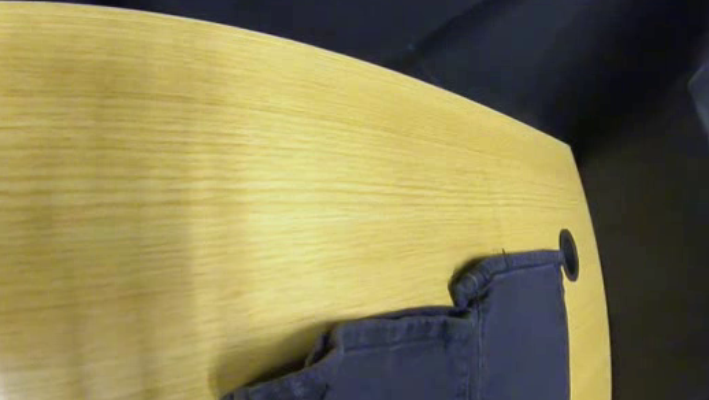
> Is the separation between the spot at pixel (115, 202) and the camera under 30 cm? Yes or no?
yes
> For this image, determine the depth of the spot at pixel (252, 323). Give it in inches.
6.1 in
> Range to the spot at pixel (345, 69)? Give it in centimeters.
25.0 cm
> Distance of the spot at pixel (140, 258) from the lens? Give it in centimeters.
13.4 cm
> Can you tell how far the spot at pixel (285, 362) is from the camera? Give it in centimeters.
15.8 cm
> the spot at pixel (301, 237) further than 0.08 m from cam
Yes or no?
yes
